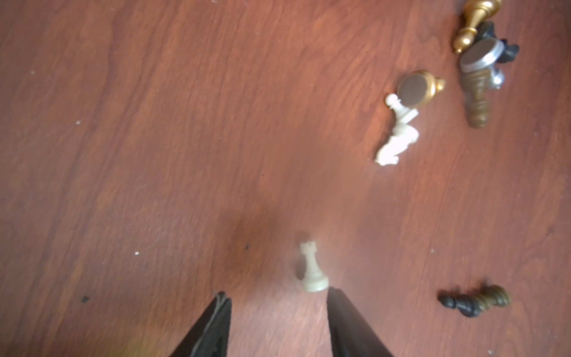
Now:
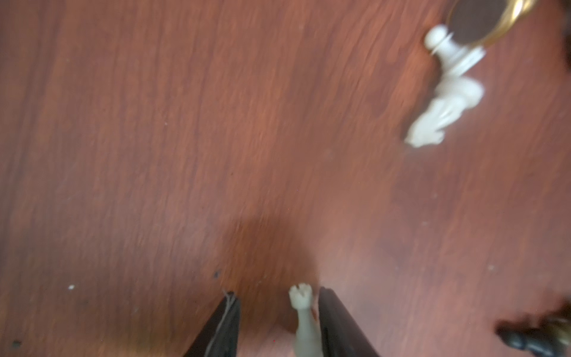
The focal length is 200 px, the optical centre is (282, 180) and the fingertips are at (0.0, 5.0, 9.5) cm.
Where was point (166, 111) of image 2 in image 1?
[222, 129]
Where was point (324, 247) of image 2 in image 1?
[323, 230]
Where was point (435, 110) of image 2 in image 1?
[393, 143]
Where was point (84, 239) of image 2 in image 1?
[152, 216]
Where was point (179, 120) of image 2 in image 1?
[230, 136]
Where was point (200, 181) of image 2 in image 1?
[240, 178]
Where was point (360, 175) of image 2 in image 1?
[347, 181]
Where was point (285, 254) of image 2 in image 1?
[296, 235]
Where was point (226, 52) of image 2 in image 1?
[264, 95]
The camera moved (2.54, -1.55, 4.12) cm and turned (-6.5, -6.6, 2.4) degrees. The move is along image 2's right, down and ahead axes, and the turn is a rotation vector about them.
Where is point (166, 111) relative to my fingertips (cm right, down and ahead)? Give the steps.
Same point in image 1: (222, 129)
Lens distortion: small
With the camera's turn undone = (222, 129) rotated by (6.5, 6.6, -2.4) degrees = (242, 108)
Disparity in x = 242 − 166 = 76 px
Pixels from centre = 242 − 282 = -40 px
Depth = (focal length × move right − pixels from centre × move ahead) ÷ disparity = (200 × 2.54 − (-40) × 4.12) ÷ 76 = (508 − (-164.8)) ÷ 76 = 672.8 ÷ 76 = 8.9 cm
Right of the camera ≈ -5.1 cm
Down from the camera ≈ -2.9 cm
Offset = (right, down, depth) − fingertips = (-5.1, -2.9, 8.9) − (0.0, 5.0, 9.5) = (-5.1, -7.9, -0.6) cm
Between the fingers? no
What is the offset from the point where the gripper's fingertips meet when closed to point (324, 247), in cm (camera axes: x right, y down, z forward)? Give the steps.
Same point in image 1: (323, 230)
Lens distortion: small
With the camera's turn undone = (323, 230) rotated by (6.5, 6.6, -2.4) degrees = (348, 205)
Disparity in y = 205 − 247 = -42 px
Pixels from centre = 205 − 180 = 25 px
Depth = (focal length × move down − pixels from centre × move ahead) ÷ disparity = (200 × (-1.55) − 25 × 4.12) ÷ (-42) = (-310 − 103) ÷ (-42) = -413 ÷ (-42) = 9.8 cm
Right of the camera ≈ 2.1 cm
Down from the camera ≈ 3.1 cm
Offset = (right, down, depth) − fingertips = (2.1, 3.1, 9.8) − (0.0, 5.0, 9.5) = (2.1, -1.9, 0.3) cm
Between the fingers? maybe
